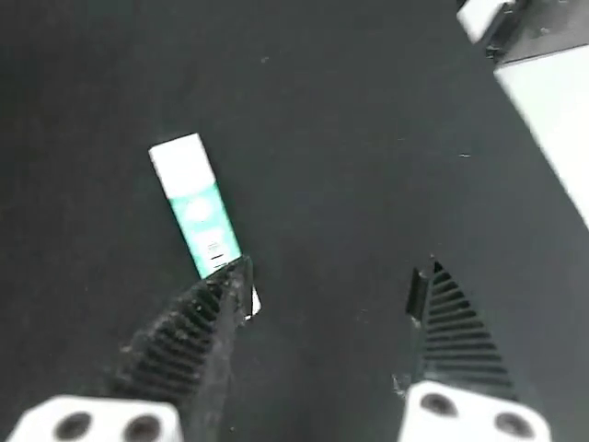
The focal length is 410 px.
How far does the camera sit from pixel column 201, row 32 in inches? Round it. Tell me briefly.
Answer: Pixel column 201, row 32 lies at roughly 7 inches from the camera.
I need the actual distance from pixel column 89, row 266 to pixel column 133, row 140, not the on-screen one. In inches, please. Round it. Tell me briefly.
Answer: The distance of pixel column 89, row 266 from pixel column 133, row 140 is about 2 inches.
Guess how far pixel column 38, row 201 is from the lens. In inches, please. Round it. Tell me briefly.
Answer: The distance between the lens and pixel column 38, row 201 is 6 inches.
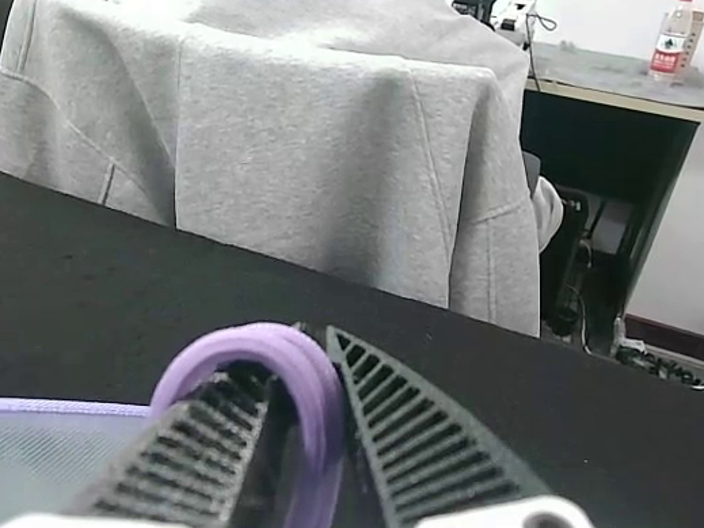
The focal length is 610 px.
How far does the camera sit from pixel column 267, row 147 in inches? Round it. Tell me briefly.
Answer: Pixel column 267, row 147 lies at roughly 20 inches from the camera.
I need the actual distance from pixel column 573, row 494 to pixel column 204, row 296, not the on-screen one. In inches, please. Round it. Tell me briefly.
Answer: The distance of pixel column 573, row 494 from pixel column 204, row 296 is about 11 inches.
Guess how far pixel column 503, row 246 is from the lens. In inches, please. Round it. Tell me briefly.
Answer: The distance between the lens and pixel column 503, row 246 is 21 inches.
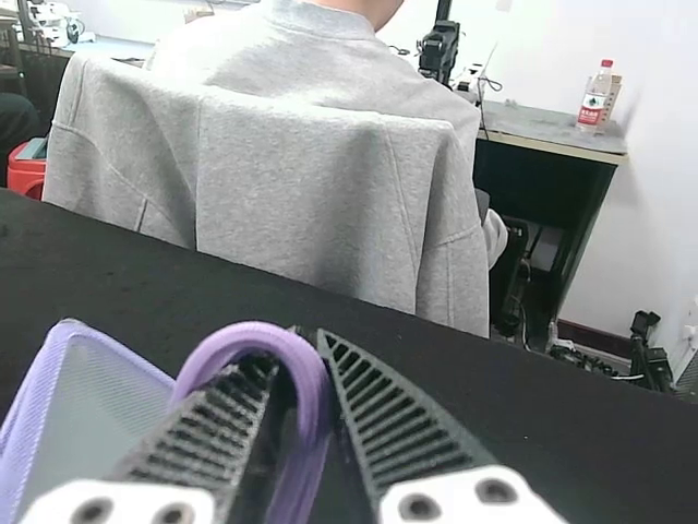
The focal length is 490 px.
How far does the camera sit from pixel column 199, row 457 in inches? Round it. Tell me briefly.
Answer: Pixel column 199, row 457 lies at roughly 4 inches from the camera.
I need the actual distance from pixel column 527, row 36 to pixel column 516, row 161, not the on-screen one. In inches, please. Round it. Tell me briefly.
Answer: The distance of pixel column 527, row 36 from pixel column 516, row 161 is about 16 inches.
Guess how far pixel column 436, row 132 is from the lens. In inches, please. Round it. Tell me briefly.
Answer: The distance between the lens and pixel column 436, row 132 is 19 inches.
